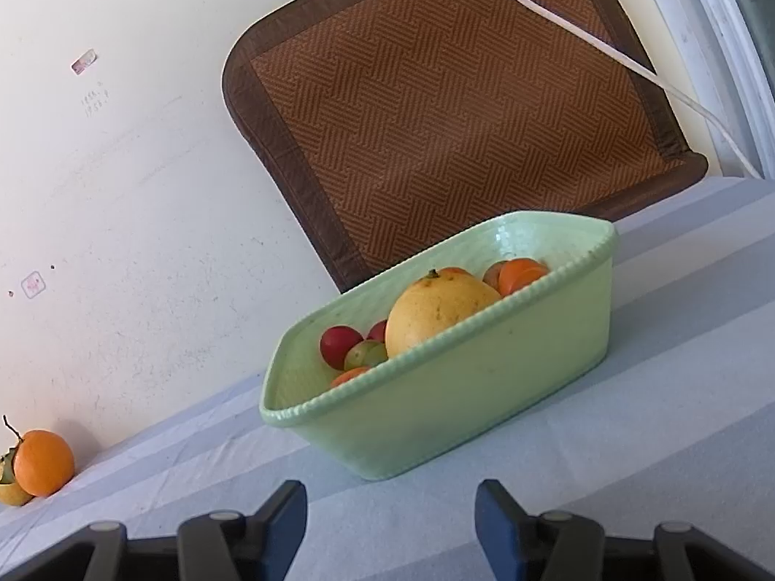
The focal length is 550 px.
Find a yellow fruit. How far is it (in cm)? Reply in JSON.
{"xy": [435, 302], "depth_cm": 24.0}
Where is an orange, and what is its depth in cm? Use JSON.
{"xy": [45, 466], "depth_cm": 54.1}
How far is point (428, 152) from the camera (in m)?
0.48
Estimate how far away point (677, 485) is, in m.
0.15
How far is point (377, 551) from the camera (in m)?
0.20
